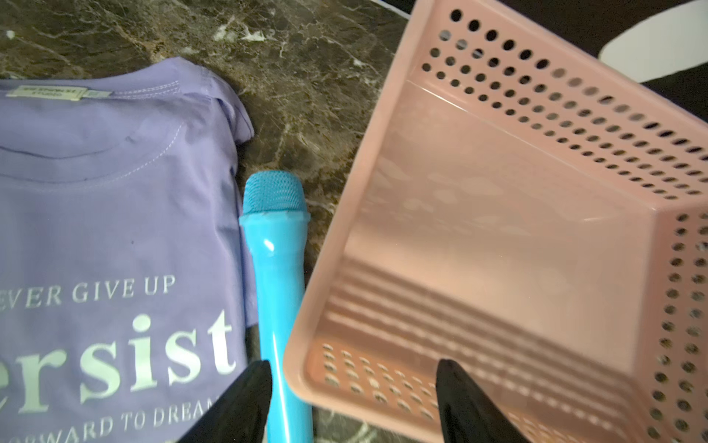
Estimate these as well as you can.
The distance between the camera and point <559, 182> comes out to 25.1 centimetres.
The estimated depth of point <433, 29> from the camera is 18.4 centimetres.
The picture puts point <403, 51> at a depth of 15.5 centimetres.
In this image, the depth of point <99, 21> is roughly 20.4 centimetres.
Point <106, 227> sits 17.6 centimetres from the camera.
